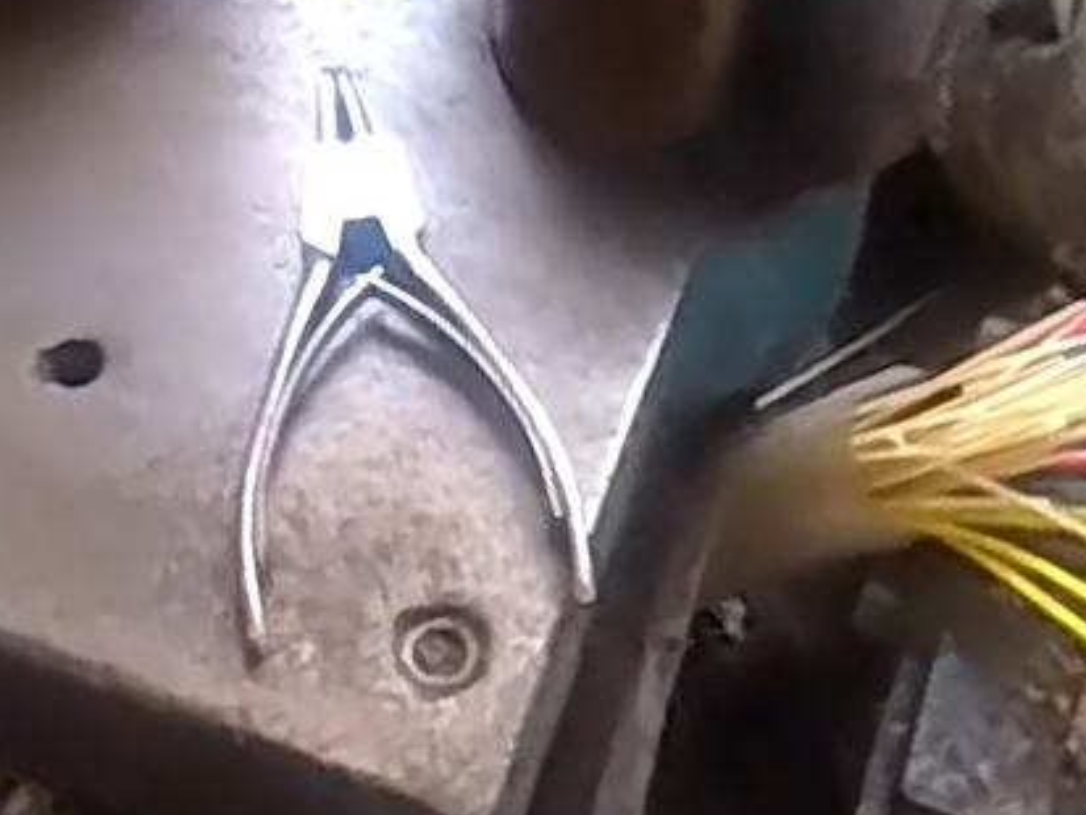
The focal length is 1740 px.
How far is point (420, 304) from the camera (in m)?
0.365
